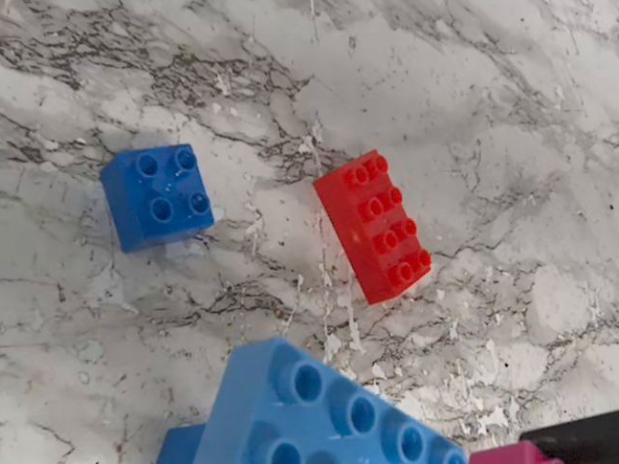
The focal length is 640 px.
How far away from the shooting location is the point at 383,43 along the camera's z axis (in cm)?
38.3

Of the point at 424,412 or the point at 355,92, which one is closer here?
the point at 424,412

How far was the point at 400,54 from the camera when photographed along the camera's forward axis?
1.286ft

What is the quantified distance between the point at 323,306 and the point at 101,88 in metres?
0.132

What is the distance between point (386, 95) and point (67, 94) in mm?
186

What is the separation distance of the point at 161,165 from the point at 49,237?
47mm

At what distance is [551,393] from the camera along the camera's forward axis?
39.6 centimetres

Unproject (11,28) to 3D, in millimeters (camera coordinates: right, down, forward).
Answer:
(-112, -71, 244)

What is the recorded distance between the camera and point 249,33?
0.319 m

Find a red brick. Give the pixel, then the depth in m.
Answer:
[371, 227], 0.309 m

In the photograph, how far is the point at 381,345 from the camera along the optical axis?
0.318 meters

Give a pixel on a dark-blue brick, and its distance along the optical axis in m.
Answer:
(159, 195), 0.238 m

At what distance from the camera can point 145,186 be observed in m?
0.239

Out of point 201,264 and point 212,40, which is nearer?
point 201,264

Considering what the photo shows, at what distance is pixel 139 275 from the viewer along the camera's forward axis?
24.9 cm

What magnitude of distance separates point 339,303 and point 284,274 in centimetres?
3.3

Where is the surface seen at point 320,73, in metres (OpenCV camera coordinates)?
(0.006, -0.078, 0.343)

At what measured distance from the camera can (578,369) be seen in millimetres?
422

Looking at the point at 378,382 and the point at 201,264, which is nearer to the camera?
the point at 201,264

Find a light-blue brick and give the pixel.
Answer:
[328, 456]
